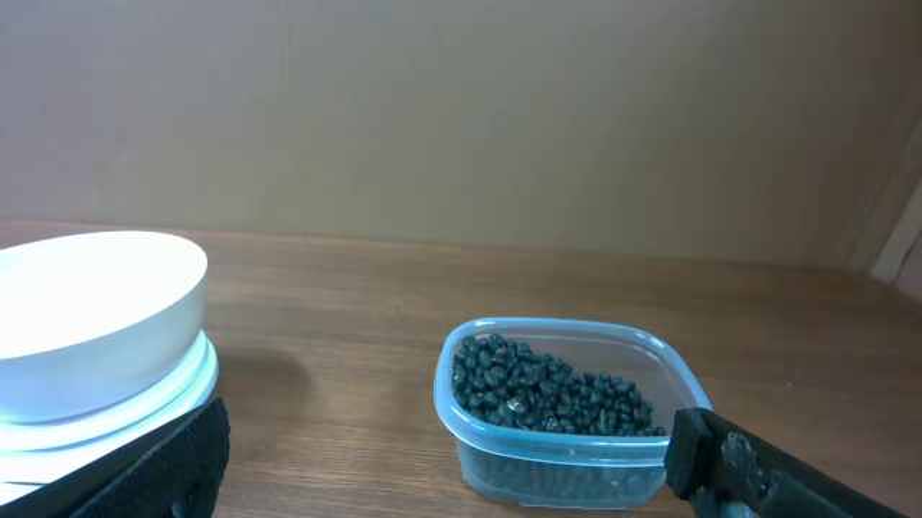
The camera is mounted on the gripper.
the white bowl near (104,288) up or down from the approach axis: Down.
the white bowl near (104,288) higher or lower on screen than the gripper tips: Higher.
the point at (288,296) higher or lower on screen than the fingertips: Higher.
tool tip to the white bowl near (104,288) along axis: 251mm.
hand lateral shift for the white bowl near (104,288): Left 282mm.
